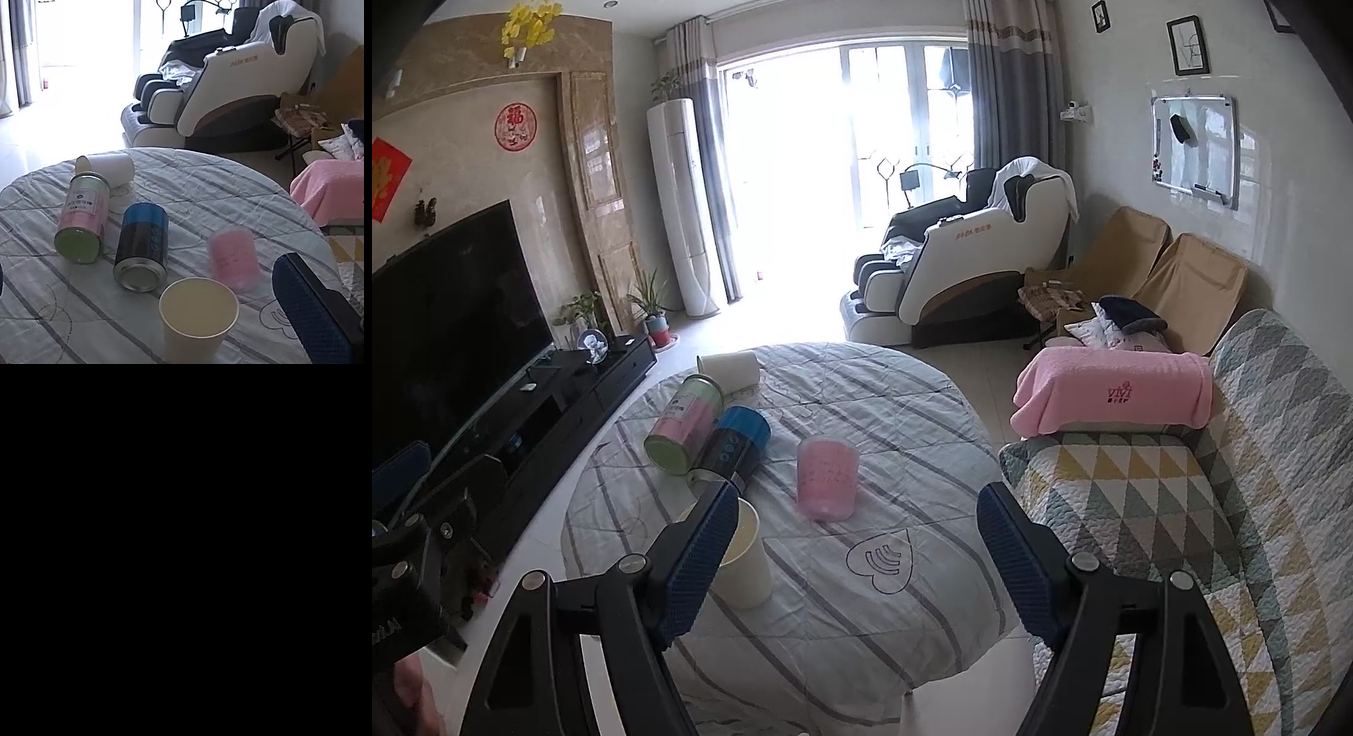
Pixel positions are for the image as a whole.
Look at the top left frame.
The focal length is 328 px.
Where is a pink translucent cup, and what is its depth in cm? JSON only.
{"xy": [233, 259], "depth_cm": 36.8}
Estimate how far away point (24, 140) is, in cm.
233.3
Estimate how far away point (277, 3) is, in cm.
205.1
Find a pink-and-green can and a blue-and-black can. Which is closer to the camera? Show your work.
Pink-and-green can: pixel (81, 218), depth ≈ 41.6 cm
Blue-and-black can: pixel (143, 247), depth ≈ 37.9 cm
Comparison: 37.9 < 41.6
Answer: blue-and-black can
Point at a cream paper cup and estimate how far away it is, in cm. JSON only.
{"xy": [199, 323], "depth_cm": 25.5}
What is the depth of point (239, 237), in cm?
39.2
